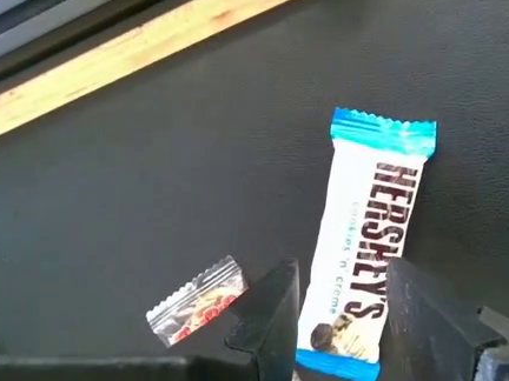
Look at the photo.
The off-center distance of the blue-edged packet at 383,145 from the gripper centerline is 0.5 inches right.
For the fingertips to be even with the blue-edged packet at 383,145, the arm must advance 1.0 inches.
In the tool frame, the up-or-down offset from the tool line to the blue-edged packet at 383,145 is 1.2 inches up.
